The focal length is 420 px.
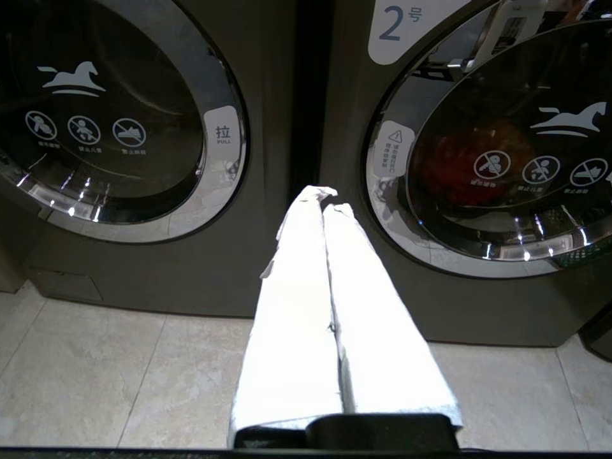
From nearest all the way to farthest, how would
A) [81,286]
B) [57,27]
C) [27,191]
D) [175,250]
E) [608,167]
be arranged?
1. [57,27]
2. [608,167]
3. [27,191]
4. [175,250]
5. [81,286]

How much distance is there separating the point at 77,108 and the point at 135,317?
62.8 centimetres

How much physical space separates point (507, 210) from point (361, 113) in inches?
13.46

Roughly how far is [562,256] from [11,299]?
1.35 meters

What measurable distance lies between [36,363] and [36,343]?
5.7 centimetres

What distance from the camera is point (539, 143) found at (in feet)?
2.15

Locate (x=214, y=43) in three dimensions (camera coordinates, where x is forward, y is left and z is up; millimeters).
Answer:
(571, 127, 256)

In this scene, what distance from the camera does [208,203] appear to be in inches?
31.05

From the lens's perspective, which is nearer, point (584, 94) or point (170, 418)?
point (584, 94)

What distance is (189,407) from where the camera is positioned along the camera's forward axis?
3.123 ft

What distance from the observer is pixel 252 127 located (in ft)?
2.21

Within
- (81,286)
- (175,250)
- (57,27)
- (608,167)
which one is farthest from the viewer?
(81,286)

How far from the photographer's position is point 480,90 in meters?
0.60

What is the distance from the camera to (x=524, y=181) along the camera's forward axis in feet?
2.31

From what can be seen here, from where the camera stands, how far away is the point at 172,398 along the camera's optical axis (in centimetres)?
96.3

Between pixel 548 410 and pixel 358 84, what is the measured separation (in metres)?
0.88

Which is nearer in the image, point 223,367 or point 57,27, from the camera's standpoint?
point 57,27

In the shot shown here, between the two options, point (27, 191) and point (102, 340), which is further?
point (102, 340)

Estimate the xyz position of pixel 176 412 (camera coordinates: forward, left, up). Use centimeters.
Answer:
(94.4, 30.1, -42.4)

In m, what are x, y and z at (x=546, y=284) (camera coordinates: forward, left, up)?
(0.891, -0.496, -0.113)

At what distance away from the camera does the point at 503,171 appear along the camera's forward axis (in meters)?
0.69

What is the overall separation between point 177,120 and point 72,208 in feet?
1.05

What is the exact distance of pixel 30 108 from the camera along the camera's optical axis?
66.3 cm
